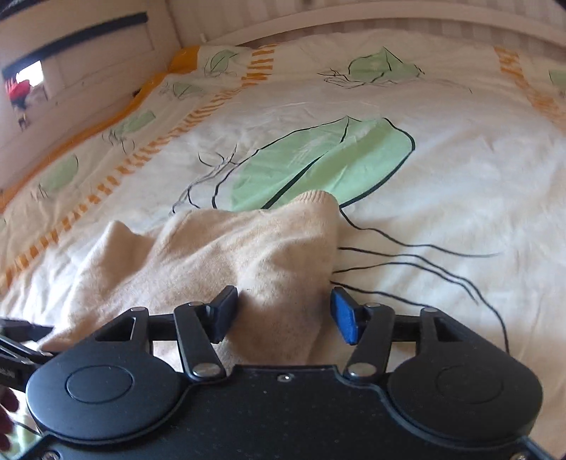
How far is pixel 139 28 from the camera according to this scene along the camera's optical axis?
77.1 centimetres

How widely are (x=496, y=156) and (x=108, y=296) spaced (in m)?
0.37

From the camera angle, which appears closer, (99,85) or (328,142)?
(328,142)

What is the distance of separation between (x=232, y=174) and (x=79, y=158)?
514 millimetres

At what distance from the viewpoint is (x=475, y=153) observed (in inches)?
8.55

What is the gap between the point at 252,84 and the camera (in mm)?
728

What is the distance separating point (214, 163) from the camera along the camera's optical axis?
0.38 metres

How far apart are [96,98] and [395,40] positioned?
3.461 ft

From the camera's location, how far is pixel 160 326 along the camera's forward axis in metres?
0.09

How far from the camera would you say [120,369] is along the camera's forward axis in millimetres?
49

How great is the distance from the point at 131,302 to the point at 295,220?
0.379 feet

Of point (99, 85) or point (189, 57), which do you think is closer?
point (99, 85)

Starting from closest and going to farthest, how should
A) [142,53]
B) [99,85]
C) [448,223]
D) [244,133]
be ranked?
[448,223] < [244,133] < [99,85] < [142,53]

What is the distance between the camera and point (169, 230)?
0.608 feet

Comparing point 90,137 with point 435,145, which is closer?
point 435,145

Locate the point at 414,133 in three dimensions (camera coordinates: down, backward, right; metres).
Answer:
(-0.119, -0.277, 0.155)

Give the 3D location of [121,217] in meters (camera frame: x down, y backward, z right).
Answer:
(-0.020, -0.319, -0.231)

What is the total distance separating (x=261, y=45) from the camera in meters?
0.84

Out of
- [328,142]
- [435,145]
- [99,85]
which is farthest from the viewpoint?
[99,85]

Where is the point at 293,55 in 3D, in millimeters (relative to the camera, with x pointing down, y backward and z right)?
(-571, -713, 22)

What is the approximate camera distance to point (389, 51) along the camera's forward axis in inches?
23.69

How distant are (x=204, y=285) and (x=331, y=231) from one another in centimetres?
8.0

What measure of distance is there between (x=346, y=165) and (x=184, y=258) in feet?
0.59
